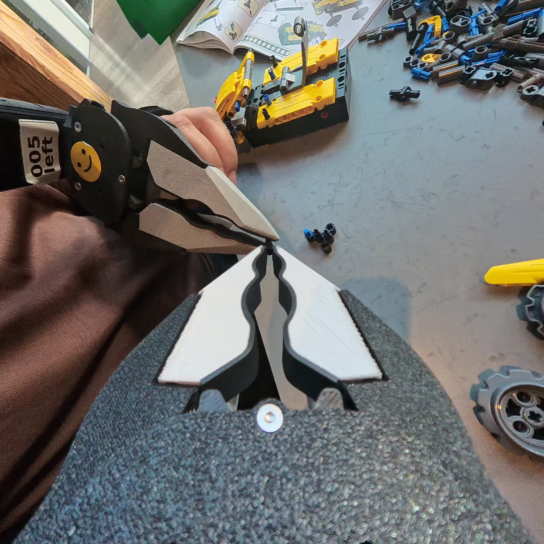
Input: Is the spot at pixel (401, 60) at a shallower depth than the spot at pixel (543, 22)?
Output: No.
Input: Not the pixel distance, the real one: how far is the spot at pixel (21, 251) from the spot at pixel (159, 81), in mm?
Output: Straight line: 2681 mm.
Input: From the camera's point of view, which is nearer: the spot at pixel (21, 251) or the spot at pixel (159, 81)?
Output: The spot at pixel (21, 251), it seems.
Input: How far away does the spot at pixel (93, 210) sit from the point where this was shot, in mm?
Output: Roughly 173 mm.
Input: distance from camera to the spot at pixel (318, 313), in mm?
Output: About 86 mm.
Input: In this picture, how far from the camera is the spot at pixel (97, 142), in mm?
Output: It's 152 mm away.
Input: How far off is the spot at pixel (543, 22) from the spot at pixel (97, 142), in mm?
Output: It comes to 310 mm.
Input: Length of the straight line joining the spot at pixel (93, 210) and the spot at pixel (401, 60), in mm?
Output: Best guess: 291 mm.
